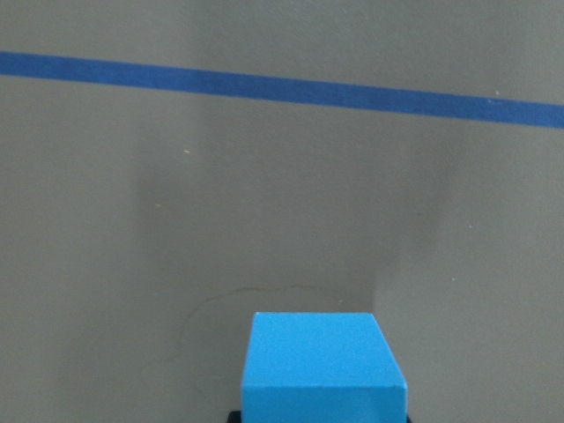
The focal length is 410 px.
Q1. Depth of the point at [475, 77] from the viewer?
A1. 18.6cm

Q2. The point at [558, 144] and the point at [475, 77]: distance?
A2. 5.1cm

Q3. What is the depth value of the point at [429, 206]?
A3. 19.5cm

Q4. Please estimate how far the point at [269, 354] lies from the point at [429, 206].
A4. 10.7cm

